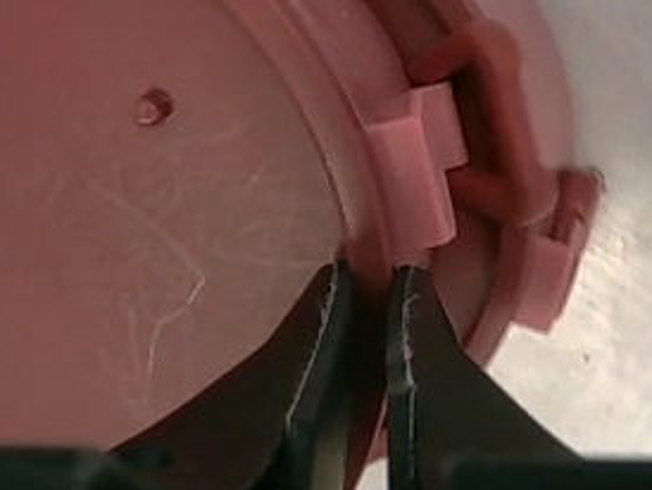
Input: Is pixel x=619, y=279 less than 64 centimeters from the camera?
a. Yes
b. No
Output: a
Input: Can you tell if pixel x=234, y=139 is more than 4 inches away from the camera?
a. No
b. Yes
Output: b
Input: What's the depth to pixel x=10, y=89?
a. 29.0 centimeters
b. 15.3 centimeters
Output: b
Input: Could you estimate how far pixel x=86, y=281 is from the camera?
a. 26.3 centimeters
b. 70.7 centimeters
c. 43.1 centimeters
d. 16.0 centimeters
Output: d
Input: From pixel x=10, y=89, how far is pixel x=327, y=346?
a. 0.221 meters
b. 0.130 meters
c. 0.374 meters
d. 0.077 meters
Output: d
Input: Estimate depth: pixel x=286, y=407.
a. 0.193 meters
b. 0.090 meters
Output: b
